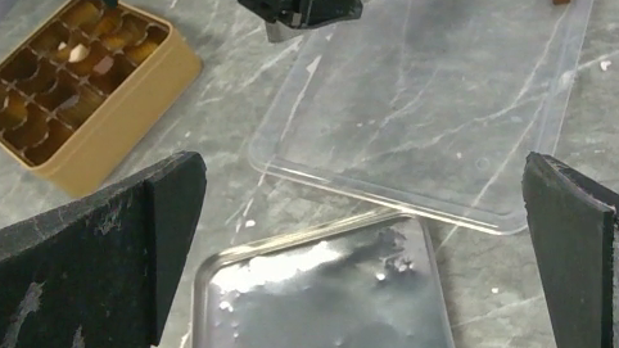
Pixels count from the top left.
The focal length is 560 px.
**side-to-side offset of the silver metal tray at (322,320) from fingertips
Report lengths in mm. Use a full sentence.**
Measured sideways from the fingers, the position of the silver metal tray is 37mm left.

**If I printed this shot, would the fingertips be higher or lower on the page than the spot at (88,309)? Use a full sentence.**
In the shot, the fingertips appear higher than the spot at (88,309).

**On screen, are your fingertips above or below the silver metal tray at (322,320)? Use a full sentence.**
In the photo, the fingertips are above the silver metal tray at (322,320).

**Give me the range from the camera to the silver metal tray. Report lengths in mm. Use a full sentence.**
Measured from the camera, the silver metal tray is 390mm away.

